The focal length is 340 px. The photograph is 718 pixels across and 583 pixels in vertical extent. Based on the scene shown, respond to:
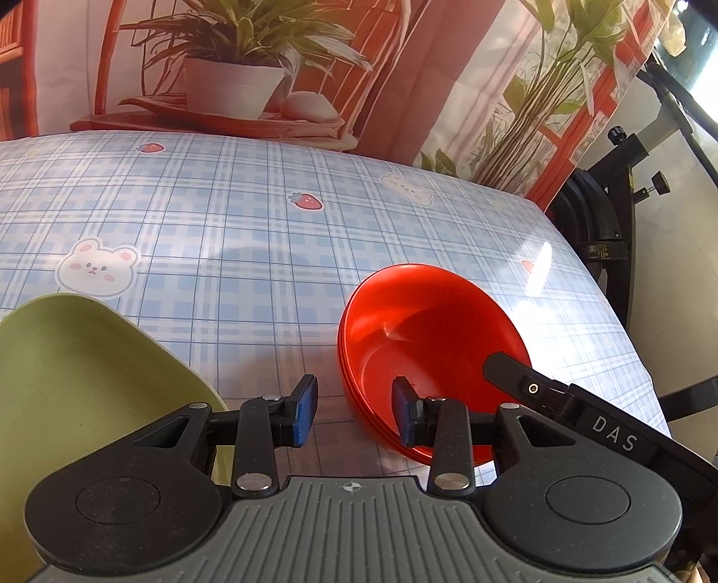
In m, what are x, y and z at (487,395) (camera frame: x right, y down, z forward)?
(0.081, 0.055, 0.186)

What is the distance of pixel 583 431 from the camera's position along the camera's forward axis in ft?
0.341

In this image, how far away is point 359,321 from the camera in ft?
0.607

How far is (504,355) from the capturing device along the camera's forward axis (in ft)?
0.527

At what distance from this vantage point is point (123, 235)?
202 millimetres

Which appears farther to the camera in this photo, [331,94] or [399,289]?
[331,94]

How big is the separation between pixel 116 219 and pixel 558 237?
588mm

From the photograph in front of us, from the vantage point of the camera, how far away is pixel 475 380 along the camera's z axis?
0.197 metres

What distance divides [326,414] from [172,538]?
0.476ft

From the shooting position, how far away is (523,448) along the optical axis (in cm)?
6.6

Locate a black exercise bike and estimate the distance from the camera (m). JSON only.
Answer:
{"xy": [601, 233], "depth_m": 0.626}

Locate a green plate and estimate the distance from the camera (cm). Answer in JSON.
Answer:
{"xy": [90, 381], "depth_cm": 13.0}

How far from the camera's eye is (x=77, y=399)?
4.90 inches

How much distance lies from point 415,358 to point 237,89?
410mm

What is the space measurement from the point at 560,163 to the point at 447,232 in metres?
0.478

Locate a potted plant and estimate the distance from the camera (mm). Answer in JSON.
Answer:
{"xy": [234, 80], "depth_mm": 356}

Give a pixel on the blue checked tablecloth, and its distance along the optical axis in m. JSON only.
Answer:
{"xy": [224, 215], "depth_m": 0.248}

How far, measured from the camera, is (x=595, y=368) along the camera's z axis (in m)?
0.295

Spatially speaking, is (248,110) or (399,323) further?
(248,110)

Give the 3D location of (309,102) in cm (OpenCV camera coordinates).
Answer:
(-6.1, -29.1, 42.0)

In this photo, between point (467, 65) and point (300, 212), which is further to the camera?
point (467, 65)
